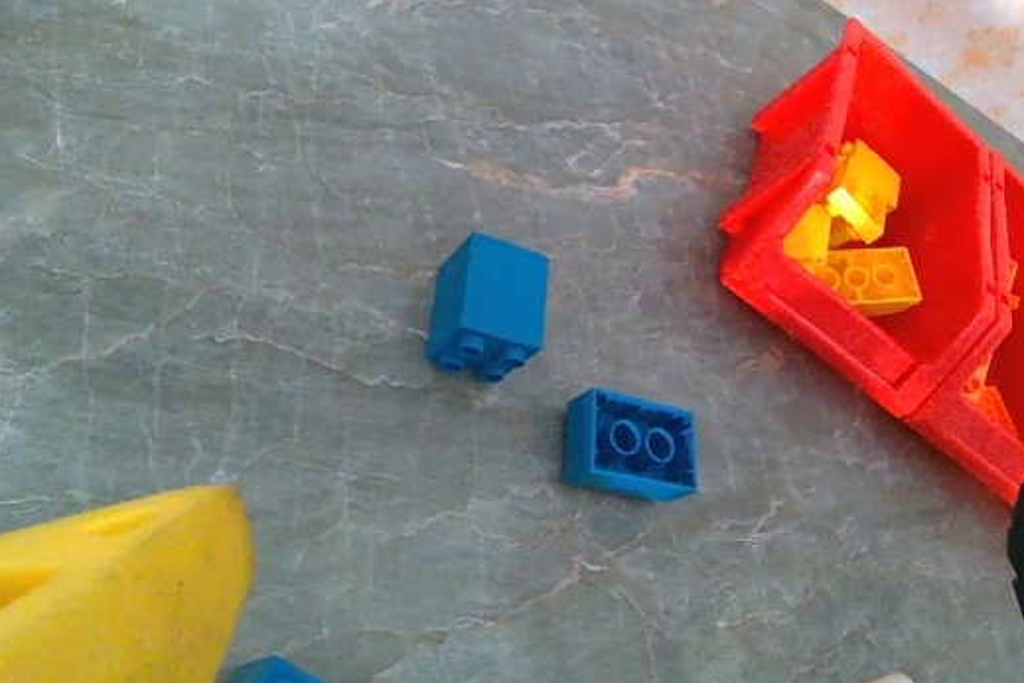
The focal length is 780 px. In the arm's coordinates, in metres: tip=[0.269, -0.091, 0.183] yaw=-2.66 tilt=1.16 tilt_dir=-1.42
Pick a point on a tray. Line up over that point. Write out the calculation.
Tray: at (782, 291)
Where the gripper would land: (256, 654)
Error right in the image ≈ 0.185 m
Error up in the image ≈ 0.155 m
Image right, in the arm's axes = (cos(yaw), sin(yaw)) = (cos(-2.66), sin(-2.66)) = (-0.886, -0.463)
Image up, in the arm's axes = (-sin(yaw), cos(yaw)) = (0.463, -0.886)
Move = error right × image right + error up × image up = 0.185 × (-0.886, -0.463) + 0.155 × (0.463, -0.886) = (-0.092, -0.223) m
Target = tip + move = (0.269, -0.091) + (-0.092, -0.223) = (0.177, -0.314) m
Distance to move = √((-0.092)² + (-0.223)²) = 0.241 m
Lined up before moving (within 0.02 m)? 0.241 ≥ 0.02, so no
